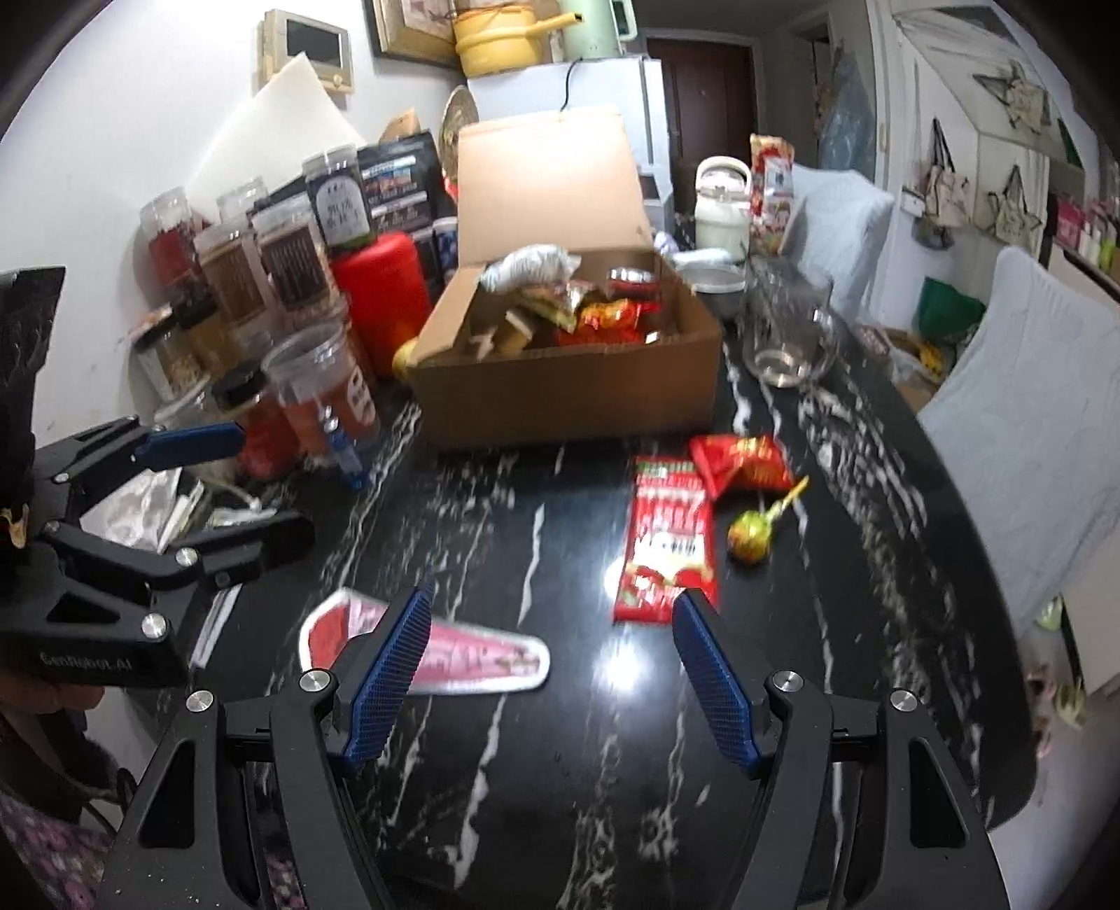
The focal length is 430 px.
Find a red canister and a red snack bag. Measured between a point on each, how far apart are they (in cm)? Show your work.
Red canister: at (383, 276), depth ~ 38.3 cm
Red snack bag: at (670, 542), depth ~ 25.8 cm
Offset across the image ~ 34.8 cm
Depth offset = 38.3 - 25.8 = 12.5 cm
Straight-line distance = sqrt(offset across the image**2 + depth offset**2) = sqrt(34.8**2 + 12.5**2) = 37.0 cm
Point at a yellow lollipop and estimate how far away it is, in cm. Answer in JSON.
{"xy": [748, 538], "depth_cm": 23.7}
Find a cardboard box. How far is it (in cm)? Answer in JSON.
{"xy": [538, 178], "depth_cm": 44.8}
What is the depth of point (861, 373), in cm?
38.3
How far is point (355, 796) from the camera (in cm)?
16.8
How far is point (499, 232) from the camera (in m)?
0.454
